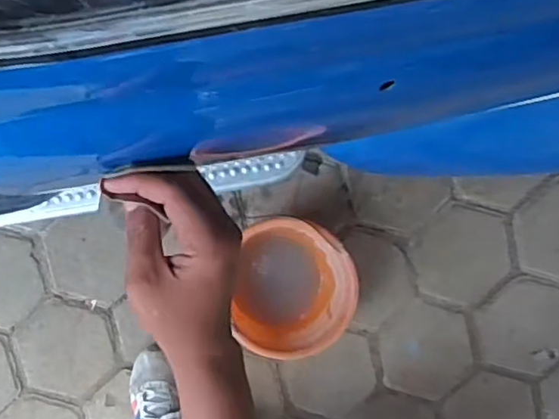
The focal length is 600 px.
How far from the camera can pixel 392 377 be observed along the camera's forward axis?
1268 mm

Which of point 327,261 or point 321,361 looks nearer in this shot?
point 327,261

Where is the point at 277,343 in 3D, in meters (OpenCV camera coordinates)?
(-0.006, 0.250, 1.113)

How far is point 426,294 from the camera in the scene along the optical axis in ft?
4.14

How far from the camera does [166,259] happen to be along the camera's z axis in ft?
1.15

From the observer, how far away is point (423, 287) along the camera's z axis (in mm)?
1255

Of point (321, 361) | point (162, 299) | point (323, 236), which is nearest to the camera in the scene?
point (162, 299)

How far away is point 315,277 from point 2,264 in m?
0.59

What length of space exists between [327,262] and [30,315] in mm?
573

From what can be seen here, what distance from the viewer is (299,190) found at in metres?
1.21

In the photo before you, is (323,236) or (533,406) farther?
(533,406)

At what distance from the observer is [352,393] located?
4.107 feet

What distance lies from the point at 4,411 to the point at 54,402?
0.330ft

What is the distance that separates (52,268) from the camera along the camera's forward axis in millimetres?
1091

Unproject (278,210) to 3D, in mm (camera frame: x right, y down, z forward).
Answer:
(-6, 5, 1202)

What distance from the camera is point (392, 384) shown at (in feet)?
4.16

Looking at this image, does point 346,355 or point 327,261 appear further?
point 346,355

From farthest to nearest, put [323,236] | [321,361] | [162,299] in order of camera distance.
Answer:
[321,361]
[323,236]
[162,299]

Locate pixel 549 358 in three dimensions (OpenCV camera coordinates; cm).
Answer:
(52.9, 30.4, 131.0)

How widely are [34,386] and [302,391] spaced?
1.777 ft

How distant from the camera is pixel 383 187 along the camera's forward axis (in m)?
1.23

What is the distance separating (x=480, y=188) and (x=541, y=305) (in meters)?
0.27

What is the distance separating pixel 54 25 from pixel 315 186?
1.02 metres
